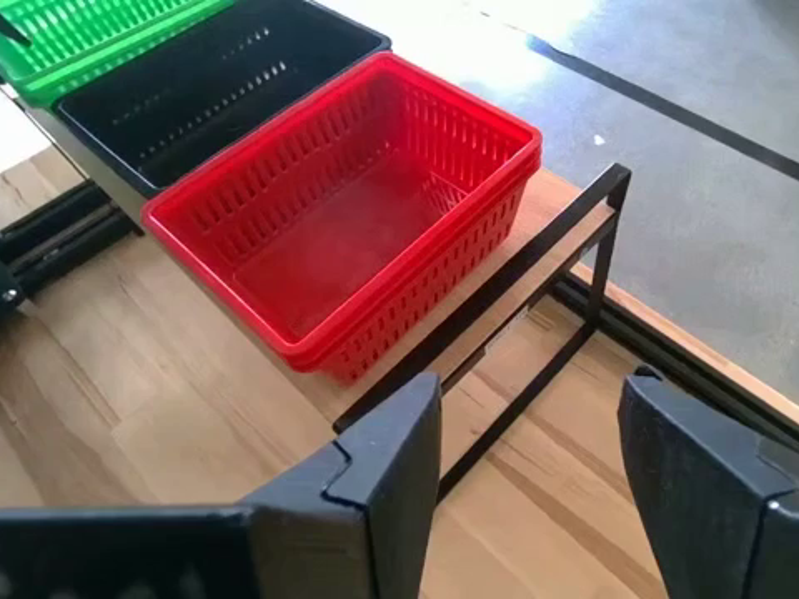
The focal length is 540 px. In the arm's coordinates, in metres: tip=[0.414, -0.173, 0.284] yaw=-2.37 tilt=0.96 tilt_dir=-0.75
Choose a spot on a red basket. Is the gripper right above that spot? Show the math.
Red basket: at (348, 233)
Going straight down, the gripper lands at: (530, 581)
Offset right in the image ≈ -0.096 m
Offset up in the image ≈ 0.159 m
Image right, in the arm's axes = (cos(yaw), sin(yaw)) = (cos(-2.37), sin(-2.37)) = (-0.717, -0.697)
Image up, in the arm's axes = (-sin(yaw), cos(yaw)) = (0.697, -0.717)
Move = offset right · image right + offset up · image up = -0.096 · (-0.717, -0.697) + 0.159 · (0.697, -0.717) = (0.180, -0.047) m
Goal = tip + move = (0.414, -0.173) + (0.180, -0.047) = (0.594, -0.220) m
Distance to move = √(0.180² + (-0.047)²) = 0.186 m
Lined up (within 0.02 m)? 0.186 ≥ 0.02, so no
